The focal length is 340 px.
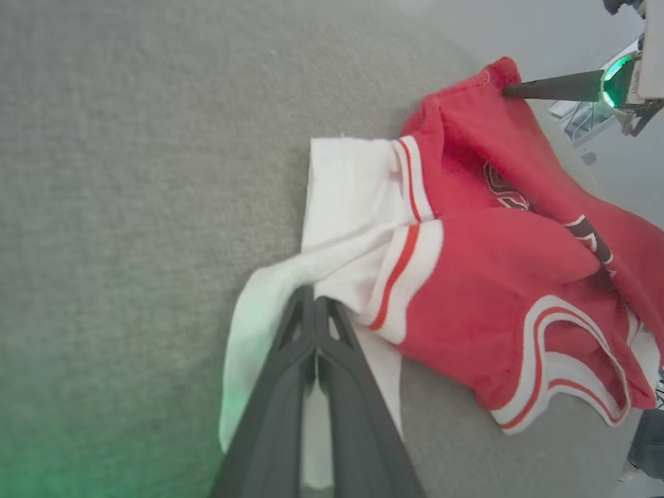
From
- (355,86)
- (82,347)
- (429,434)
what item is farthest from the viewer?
(355,86)

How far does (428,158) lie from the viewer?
187 mm

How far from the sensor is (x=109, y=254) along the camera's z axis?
9.6cm

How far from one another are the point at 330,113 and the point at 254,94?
1.65 inches

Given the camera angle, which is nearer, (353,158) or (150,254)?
(150,254)

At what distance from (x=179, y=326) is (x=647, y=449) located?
46.49 inches

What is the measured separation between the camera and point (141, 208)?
106 millimetres

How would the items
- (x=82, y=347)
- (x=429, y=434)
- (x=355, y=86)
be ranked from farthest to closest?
(x=355, y=86)
(x=429, y=434)
(x=82, y=347)

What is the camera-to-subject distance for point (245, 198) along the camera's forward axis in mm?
128

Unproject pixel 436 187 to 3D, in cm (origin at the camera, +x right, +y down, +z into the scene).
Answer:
(5.5, -3.2, 18.2)

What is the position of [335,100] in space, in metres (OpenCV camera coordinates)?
(0.002, -0.081, 0.183)

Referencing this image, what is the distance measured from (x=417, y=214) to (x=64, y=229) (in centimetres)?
13.8

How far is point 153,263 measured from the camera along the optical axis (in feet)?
0.332

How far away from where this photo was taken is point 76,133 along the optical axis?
0.345ft

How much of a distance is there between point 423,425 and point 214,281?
0.096 m

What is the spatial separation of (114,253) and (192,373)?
0.041 metres

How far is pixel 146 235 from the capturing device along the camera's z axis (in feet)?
0.339

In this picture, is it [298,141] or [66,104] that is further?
[298,141]

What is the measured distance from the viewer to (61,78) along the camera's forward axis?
0.108 metres

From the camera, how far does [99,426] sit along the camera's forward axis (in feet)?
0.264

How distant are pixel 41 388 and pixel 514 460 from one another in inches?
7.43

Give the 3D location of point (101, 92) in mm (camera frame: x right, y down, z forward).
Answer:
(-82, -56, 115)

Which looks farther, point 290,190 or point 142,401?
point 290,190
